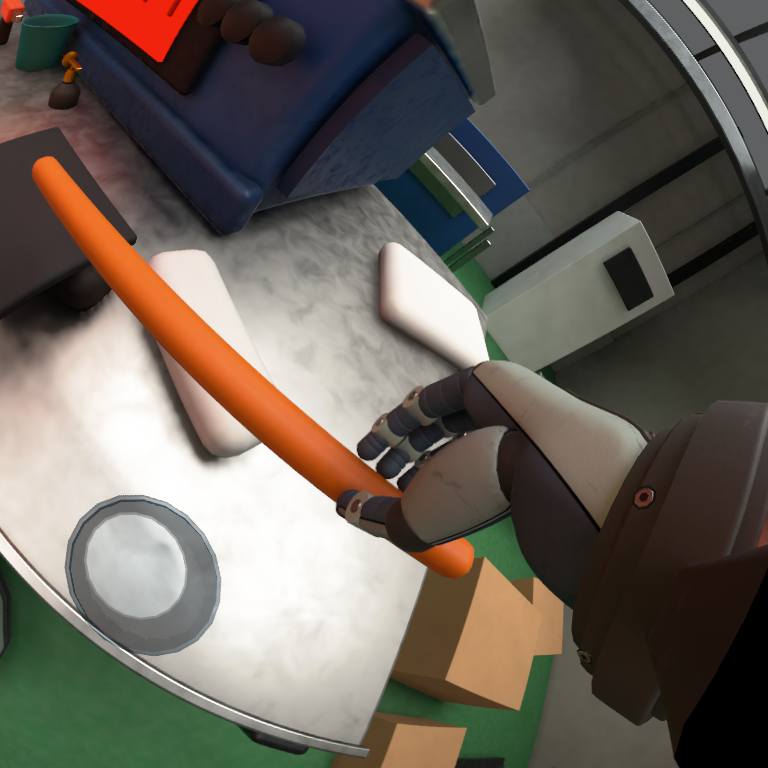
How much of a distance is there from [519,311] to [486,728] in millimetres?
3699

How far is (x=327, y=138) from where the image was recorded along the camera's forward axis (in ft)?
1.322

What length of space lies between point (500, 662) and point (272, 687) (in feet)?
4.174

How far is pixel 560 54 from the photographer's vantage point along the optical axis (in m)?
2.534

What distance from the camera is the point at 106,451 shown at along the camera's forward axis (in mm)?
258

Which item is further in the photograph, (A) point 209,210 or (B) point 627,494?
(A) point 209,210

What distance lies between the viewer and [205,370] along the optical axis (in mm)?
138

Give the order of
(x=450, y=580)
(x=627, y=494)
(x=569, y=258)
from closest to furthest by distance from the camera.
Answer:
(x=627, y=494) < (x=450, y=580) < (x=569, y=258)

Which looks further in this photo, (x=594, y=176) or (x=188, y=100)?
(x=594, y=176)

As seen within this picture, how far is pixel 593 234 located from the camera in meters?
2.974

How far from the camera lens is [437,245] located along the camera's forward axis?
3.514 meters

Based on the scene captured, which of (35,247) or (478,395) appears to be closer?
(478,395)

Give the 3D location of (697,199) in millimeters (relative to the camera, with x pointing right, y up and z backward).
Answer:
(4561, 2684, -2877)

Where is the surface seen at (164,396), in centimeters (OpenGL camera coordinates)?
(-24.9, -1.4, -33.0)

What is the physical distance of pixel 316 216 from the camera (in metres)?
0.702

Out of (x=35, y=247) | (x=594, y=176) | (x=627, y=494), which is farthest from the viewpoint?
(x=594, y=176)

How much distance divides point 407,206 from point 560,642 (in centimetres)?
419.0

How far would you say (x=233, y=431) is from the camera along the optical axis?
30.3cm

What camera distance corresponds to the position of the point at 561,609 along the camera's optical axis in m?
1.768

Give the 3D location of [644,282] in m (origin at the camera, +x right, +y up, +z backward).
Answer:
(2.604, 1.015, -2.584)

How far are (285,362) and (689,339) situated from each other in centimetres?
518.3

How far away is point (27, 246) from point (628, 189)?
557.3 centimetres

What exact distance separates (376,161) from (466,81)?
0.934ft
